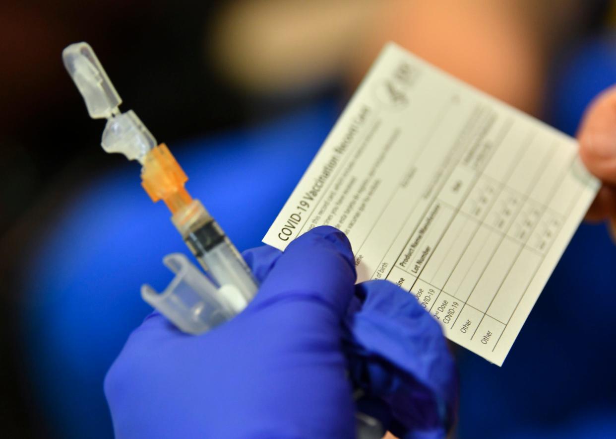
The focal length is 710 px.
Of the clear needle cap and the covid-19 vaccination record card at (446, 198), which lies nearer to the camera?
the clear needle cap
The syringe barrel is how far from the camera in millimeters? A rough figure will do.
approximately 200 millimetres
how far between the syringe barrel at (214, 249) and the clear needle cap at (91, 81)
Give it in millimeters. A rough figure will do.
approximately 57 millimetres
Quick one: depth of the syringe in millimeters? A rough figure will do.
approximately 193 millimetres
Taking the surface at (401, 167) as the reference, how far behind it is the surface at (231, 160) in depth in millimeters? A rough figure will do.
approximately 50 millimetres
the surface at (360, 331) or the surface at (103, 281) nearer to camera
the surface at (360, 331)
